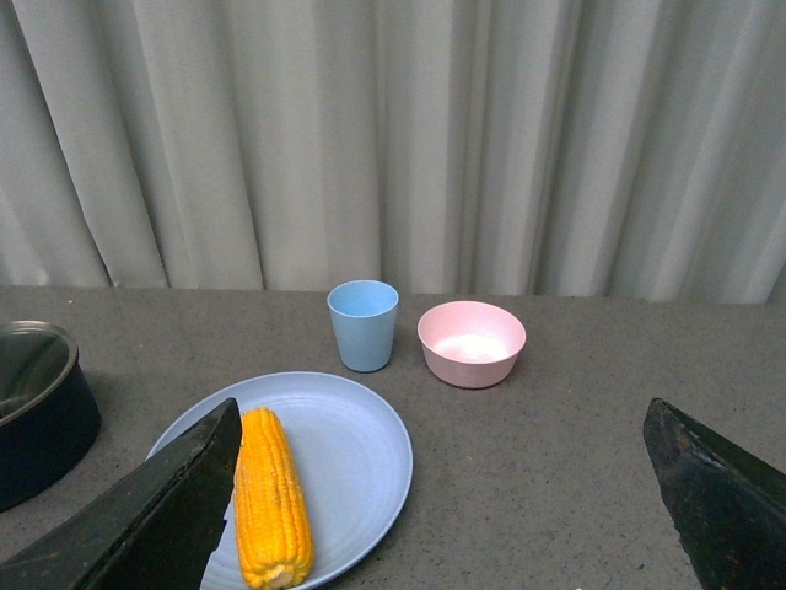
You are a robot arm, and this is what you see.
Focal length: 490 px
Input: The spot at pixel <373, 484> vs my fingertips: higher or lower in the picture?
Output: In the picture, the spot at pixel <373, 484> appears lower than the fingertips.
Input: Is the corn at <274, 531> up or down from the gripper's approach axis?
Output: You'd move down.
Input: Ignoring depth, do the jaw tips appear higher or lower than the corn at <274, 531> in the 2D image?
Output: In the 2D image, the jaw tips appear higher than the corn at <274, 531>.
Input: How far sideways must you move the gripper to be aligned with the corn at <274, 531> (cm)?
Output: Should be 8.9 cm left.
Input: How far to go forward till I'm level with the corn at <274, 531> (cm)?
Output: 13.1 cm more.
